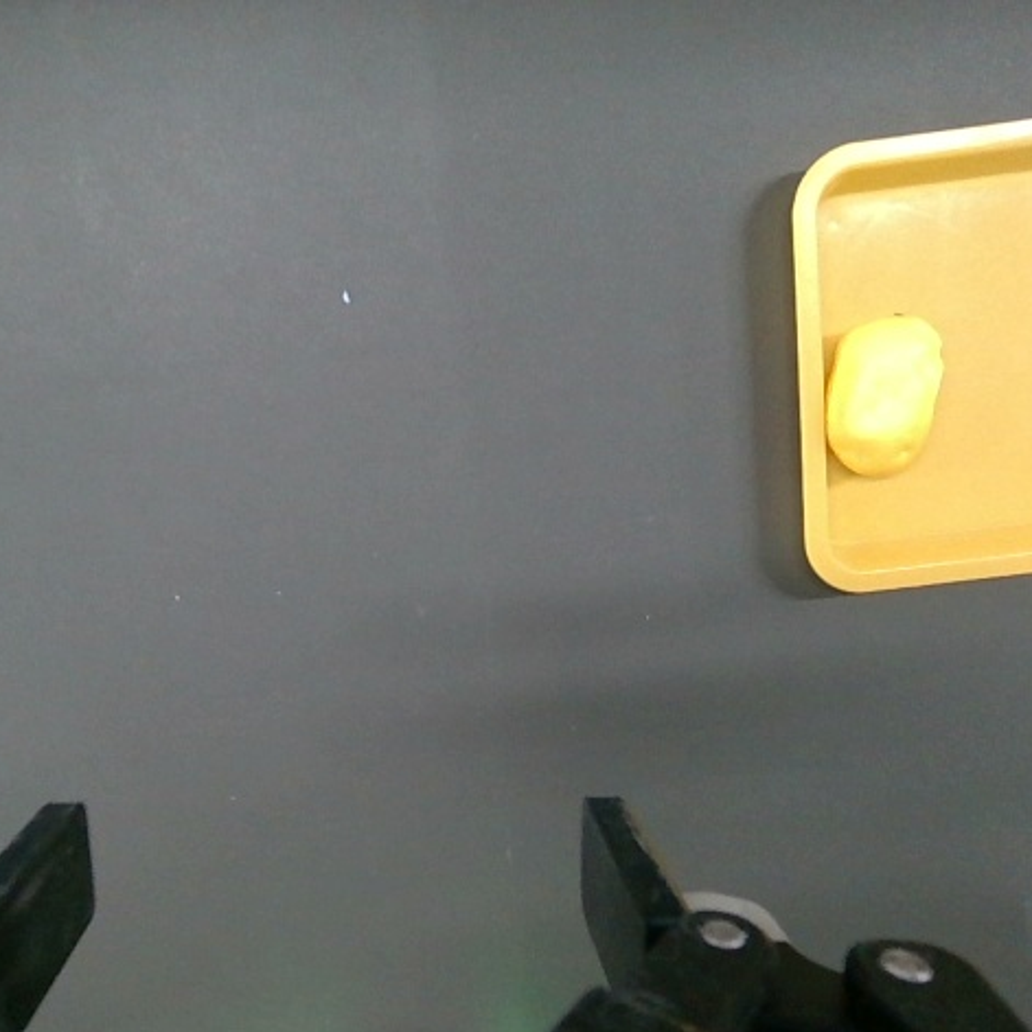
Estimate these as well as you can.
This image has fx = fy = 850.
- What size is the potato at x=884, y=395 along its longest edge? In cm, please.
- 9.2 cm
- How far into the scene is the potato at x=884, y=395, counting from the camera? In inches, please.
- 19.0 in
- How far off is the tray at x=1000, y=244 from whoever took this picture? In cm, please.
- 51.1 cm
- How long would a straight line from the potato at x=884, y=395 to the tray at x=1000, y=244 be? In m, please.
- 0.134 m
